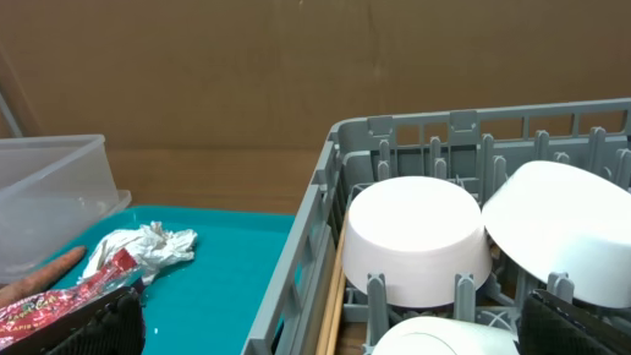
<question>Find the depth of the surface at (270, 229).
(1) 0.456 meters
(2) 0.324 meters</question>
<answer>1</answer>
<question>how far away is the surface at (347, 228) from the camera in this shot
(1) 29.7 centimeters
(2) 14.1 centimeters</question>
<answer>1</answer>
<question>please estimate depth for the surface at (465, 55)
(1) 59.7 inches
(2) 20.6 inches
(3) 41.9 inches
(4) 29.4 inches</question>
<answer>2</answer>
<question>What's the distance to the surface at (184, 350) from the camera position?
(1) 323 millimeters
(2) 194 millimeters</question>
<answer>1</answer>
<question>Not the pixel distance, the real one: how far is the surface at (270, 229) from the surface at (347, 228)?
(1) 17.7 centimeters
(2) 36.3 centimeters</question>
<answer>1</answer>
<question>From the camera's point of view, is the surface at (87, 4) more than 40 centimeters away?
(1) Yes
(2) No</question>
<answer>1</answer>
